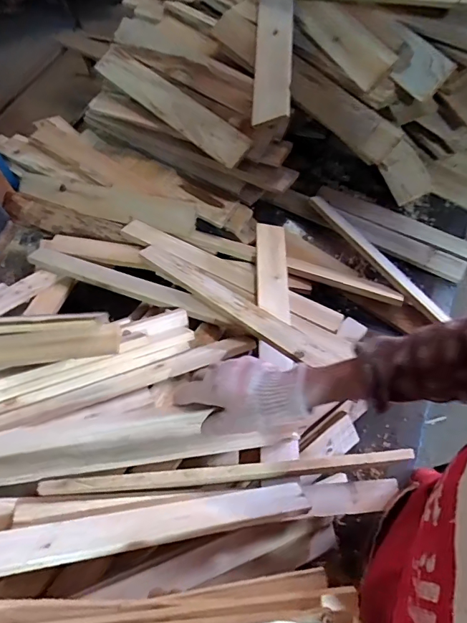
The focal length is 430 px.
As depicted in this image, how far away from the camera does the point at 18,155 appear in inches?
42.51

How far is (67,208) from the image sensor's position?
973 millimetres

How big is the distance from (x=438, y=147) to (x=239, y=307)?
1.874 ft

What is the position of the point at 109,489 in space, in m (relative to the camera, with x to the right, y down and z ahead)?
(-0.145, 0.209, 0.510)

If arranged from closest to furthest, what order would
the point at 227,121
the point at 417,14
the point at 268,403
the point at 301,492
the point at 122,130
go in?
1. the point at 268,403
2. the point at 301,492
3. the point at 417,14
4. the point at 227,121
5. the point at 122,130

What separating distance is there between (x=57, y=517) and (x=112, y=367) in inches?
8.27

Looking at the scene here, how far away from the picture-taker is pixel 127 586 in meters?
0.494

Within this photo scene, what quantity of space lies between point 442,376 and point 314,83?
0.725 meters

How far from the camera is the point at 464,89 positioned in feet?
2.597

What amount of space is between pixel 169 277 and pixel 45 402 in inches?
12.46

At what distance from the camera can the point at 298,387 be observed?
0.480m

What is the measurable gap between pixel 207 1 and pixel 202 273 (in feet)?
3.019

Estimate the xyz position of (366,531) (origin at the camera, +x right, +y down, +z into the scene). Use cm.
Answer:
(20.1, 33.2, 64.4)

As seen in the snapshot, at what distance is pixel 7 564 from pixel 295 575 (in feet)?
0.941

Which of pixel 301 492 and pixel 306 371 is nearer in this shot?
pixel 306 371

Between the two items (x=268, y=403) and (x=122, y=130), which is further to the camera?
(x=122, y=130)

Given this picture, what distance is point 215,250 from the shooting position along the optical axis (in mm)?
889

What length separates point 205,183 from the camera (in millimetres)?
981

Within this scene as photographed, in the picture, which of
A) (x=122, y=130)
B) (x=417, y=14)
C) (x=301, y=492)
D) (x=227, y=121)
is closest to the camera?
(x=301, y=492)

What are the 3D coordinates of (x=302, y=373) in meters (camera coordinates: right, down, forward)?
(0.080, 0.071, 0.493)

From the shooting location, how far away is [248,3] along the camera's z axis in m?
1.054

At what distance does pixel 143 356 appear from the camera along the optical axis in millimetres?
653

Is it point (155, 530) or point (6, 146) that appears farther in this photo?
point (6, 146)
